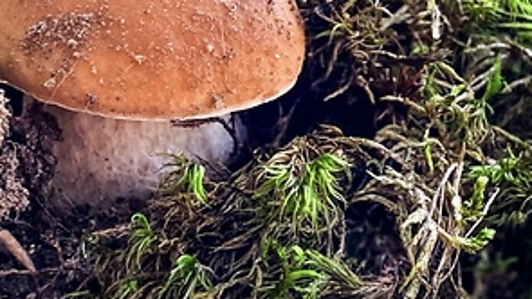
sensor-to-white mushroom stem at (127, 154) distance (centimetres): 32.8
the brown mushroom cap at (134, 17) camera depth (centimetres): 31.5
